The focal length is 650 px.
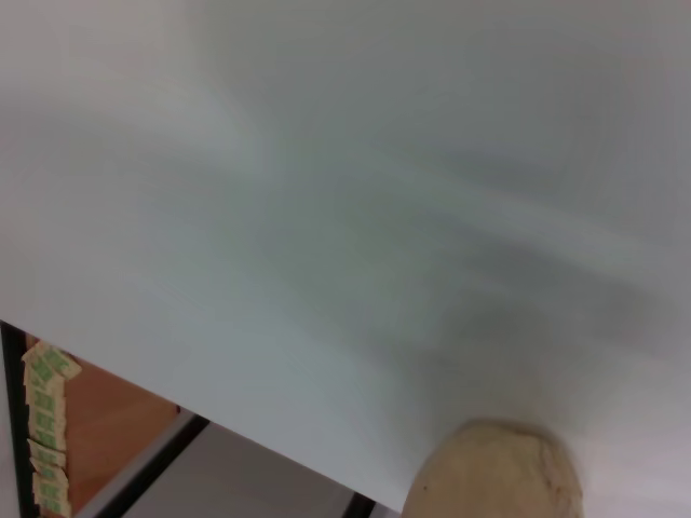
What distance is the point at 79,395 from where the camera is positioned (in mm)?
1635

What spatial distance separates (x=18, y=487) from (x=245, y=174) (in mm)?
1987

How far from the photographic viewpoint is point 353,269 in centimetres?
20.9

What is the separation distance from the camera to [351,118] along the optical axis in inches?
7.40

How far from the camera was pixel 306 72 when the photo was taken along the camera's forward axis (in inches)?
7.39

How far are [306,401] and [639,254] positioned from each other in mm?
127

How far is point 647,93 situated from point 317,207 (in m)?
0.097

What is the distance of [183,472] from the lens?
51.1 cm

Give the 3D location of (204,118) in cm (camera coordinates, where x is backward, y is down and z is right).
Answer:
(-20.7, -4.5, -4.7)

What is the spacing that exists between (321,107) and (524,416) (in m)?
0.114

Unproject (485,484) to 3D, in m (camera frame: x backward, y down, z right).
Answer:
(-0.181, 0.061, 0.036)

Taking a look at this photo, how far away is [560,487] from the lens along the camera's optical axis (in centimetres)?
18.5

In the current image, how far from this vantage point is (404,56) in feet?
0.573

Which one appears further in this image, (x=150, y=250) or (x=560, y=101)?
(x=150, y=250)

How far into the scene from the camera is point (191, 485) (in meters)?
0.499

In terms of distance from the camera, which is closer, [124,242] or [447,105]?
[447,105]

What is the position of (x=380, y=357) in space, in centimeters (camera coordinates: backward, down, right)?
(-21.9, 3.3, 0.9)

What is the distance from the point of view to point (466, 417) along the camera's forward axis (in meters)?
0.215

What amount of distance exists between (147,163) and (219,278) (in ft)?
0.152

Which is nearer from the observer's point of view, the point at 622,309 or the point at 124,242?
the point at 622,309

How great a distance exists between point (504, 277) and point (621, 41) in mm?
69
